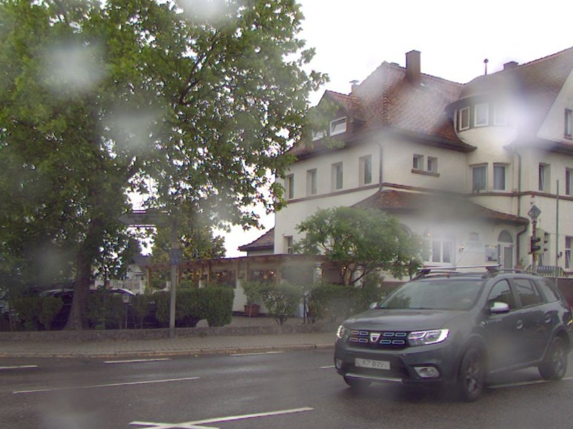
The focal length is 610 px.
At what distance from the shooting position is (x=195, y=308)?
16929mm

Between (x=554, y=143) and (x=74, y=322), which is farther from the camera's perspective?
(x=554, y=143)

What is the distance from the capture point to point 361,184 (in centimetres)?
3213

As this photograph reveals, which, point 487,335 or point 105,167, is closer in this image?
point 487,335

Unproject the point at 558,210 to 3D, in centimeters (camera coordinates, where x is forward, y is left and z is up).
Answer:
(3532, -1398, 10)

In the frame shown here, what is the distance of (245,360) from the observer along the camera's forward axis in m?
11.6

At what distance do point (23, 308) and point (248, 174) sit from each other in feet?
25.0

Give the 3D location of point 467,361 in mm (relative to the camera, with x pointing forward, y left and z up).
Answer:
(7678, -2117, -1711)

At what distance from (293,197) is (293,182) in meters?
0.81

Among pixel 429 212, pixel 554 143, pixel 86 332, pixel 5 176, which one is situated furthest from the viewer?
pixel 554 143

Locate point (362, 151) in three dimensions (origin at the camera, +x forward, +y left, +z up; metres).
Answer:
(32.66, -3.68, 3.01)

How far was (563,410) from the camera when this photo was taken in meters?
7.08

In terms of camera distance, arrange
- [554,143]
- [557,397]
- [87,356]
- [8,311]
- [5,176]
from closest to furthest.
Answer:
[557,397] → [87,356] → [5,176] → [8,311] → [554,143]

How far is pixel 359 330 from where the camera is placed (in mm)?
7647

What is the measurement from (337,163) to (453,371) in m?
27.8

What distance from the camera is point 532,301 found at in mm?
9197

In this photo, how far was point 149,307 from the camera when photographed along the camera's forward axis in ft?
60.6

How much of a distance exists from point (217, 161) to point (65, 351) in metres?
6.91

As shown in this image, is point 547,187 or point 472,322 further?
point 547,187

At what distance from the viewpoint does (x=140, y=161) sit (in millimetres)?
14404

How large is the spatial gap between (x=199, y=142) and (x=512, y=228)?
23015 mm

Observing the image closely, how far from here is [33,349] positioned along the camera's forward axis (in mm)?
13776

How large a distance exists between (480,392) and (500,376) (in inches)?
62.3
